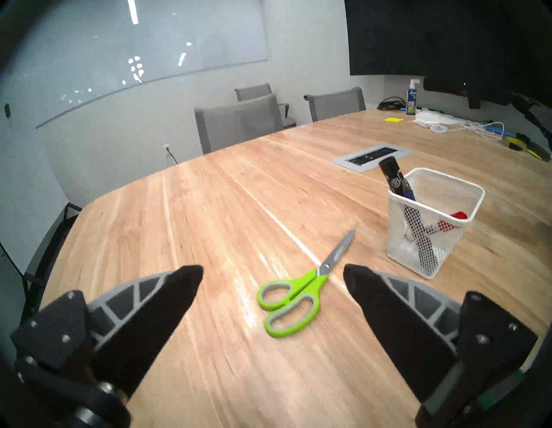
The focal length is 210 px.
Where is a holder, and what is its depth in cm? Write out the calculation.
Location: (435, 223)
Edges: (388, 196), (461, 237)
Size in pixels = sqrt((461 - 388)^2 + (237 - 196)^2) = 84 px
Physical size: about 8.9 cm
Depth = focal length * physical size / size in pixels = 210 * 8.9 / 84 = 22.2 cm
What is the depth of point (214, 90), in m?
2.266
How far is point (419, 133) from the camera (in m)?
0.747
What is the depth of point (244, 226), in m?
0.410
